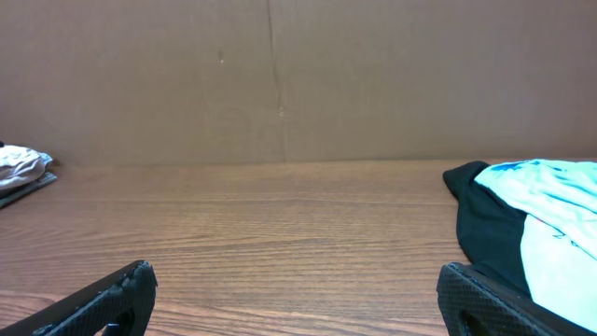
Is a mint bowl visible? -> no
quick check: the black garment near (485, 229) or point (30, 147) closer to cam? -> black garment near (485, 229)
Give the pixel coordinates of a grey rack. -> not visible
